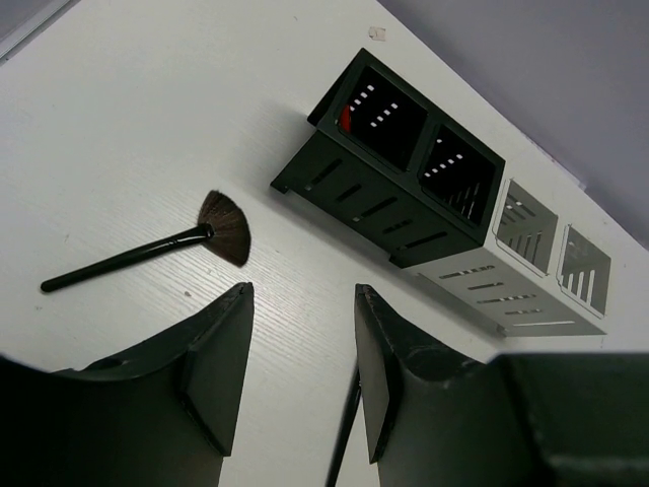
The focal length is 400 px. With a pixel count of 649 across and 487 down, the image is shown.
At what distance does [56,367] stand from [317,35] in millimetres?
469

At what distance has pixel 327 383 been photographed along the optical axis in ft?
1.364

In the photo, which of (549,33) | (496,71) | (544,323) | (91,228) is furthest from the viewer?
(496,71)

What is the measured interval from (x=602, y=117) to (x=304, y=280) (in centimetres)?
51.6

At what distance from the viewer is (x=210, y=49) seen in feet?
1.453

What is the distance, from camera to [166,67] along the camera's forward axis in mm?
417

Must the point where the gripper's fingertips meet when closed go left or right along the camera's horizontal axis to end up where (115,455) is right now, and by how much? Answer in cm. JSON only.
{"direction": "left", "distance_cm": 2.5}

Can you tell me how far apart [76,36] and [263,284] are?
30.6cm

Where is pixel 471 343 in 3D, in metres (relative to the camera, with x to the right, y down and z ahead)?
(0.197, 0.123, 0.506)

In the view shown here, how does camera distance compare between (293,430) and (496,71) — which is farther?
(496,71)

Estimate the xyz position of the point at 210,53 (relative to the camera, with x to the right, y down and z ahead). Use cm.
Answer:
(-11.9, -21.7, 44.2)

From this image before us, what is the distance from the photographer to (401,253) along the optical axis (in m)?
0.447

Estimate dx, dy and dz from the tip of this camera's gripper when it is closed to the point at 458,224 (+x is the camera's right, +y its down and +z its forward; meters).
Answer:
(0.135, -0.037, 0.212)

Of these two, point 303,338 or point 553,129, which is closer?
point 303,338

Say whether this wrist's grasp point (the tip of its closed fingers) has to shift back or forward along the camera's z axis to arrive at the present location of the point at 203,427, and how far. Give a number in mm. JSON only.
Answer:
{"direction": "back", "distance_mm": 59}

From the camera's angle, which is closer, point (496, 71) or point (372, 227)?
point (372, 227)

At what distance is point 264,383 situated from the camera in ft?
1.277

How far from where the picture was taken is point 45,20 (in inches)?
15.03

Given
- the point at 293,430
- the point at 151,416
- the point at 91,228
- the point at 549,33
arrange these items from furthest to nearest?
1. the point at 549,33
2. the point at 293,430
3. the point at 91,228
4. the point at 151,416

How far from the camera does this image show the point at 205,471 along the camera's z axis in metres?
0.093

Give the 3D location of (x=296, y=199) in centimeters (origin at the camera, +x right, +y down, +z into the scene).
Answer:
(-2.3, -5.4, 44.7)

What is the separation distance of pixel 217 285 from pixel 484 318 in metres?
0.350

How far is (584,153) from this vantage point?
0.648m

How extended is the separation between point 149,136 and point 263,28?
20.2 centimetres

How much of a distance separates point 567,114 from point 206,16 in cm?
53.5

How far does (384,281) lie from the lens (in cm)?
47.2

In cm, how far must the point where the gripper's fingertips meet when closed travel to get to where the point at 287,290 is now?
27.3
